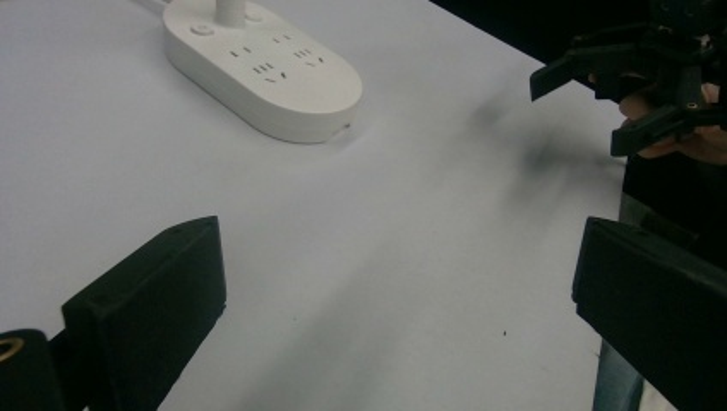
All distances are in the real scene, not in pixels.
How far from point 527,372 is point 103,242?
9.80 inches

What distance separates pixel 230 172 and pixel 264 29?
0.462ft

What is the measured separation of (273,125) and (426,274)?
0.15 m

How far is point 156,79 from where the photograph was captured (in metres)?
0.28

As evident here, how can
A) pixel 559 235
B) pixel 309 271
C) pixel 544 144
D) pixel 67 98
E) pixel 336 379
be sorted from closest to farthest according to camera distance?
pixel 336 379 < pixel 309 271 < pixel 67 98 < pixel 559 235 < pixel 544 144

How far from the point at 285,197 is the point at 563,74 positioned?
0.26 metres

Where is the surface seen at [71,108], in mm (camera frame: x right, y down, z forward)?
(-193, -64, 244)

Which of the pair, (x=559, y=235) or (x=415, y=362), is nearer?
(x=415, y=362)

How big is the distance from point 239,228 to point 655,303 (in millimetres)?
202

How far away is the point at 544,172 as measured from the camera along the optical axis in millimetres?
356

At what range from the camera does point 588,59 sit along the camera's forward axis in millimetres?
309

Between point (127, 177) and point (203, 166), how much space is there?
0.04 metres

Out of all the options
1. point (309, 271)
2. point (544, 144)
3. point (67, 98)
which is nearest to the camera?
point (309, 271)

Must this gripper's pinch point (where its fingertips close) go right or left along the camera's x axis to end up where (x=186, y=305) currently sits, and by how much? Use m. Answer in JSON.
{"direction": "left", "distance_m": 0.045}

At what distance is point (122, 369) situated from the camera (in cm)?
5.8

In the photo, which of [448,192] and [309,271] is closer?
[309,271]

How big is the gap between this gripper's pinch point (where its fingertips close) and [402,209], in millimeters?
160

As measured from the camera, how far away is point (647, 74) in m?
0.29

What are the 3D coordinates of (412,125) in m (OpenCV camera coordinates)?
(0.045, -0.073, 0.341)

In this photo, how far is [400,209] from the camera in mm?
272

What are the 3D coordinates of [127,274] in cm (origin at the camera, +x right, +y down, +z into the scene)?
(-4.1, 1.2, 6.4)

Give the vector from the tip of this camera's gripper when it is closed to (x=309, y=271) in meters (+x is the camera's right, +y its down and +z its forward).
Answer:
(-0.042, 0.031, 0.106)

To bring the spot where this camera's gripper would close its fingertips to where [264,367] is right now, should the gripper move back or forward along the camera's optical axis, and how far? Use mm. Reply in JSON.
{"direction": "forward", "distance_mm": 67}

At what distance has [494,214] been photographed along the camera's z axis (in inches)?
11.73

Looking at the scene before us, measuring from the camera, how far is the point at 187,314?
7.4 centimetres

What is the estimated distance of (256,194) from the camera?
24.3cm

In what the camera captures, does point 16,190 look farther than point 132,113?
No
